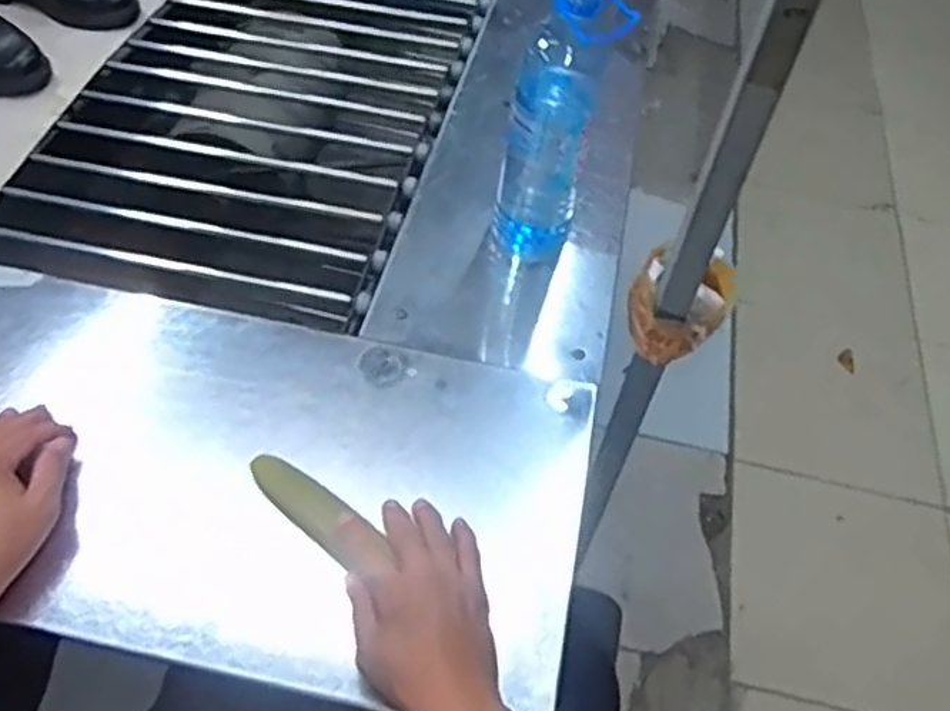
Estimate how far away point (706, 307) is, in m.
0.835
